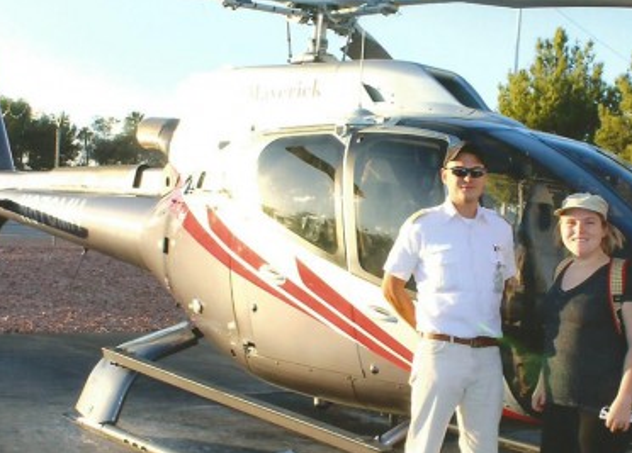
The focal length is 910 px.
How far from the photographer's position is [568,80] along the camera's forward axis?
22694mm

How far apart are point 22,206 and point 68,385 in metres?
1.73

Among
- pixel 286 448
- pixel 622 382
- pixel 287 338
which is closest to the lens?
pixel 622 382

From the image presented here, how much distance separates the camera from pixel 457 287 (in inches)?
150

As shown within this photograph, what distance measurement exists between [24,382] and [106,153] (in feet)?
140

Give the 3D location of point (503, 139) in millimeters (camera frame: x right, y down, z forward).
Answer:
(935, -431, 4512)

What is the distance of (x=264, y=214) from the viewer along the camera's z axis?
208 inches

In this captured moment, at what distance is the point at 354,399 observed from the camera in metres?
5.04

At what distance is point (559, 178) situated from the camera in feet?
14.1

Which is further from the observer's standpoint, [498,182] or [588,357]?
[498,182]

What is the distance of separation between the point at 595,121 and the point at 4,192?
17540 mm

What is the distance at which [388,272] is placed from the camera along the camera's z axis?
4.02 meters

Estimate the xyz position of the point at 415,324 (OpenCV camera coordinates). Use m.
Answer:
(0.44, 0.44, 4.01)

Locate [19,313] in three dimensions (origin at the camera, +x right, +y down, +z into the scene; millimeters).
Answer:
(-3979, 1173, 12432)

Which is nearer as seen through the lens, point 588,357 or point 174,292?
point 588,357

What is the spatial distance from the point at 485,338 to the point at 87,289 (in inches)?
483

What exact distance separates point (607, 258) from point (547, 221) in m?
0.72

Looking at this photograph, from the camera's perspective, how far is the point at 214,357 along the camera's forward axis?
31.8ft

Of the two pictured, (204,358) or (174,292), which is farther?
(204,358)

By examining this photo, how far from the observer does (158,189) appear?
721cm

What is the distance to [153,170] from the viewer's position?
741 cm

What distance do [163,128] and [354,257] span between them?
2850mm

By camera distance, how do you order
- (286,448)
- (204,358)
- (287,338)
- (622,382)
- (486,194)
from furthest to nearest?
(204,358), (286,448), (287,338), (486,194), (622,382)
